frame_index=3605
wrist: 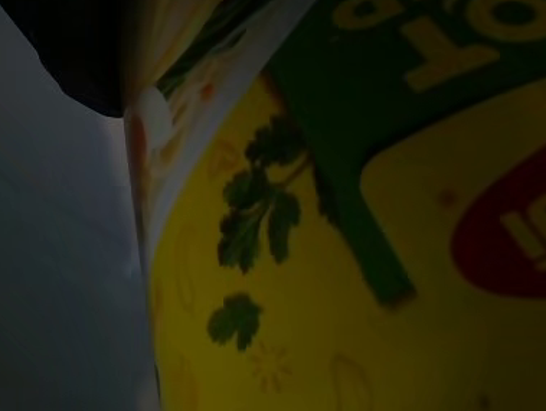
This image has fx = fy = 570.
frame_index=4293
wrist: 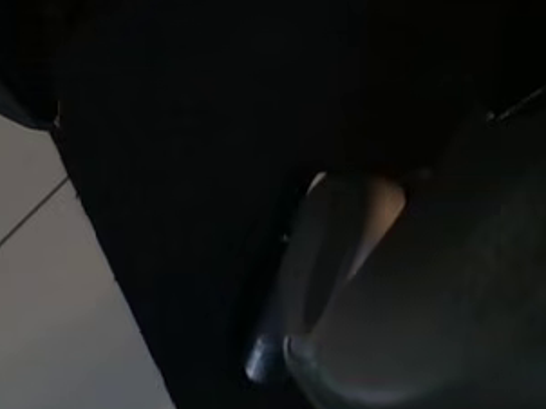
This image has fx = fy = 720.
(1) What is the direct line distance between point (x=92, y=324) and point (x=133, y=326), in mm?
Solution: 33 millimetres
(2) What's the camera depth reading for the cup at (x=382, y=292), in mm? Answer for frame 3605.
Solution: 61 millimetres
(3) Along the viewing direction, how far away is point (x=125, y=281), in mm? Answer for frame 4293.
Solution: 610 millimetres
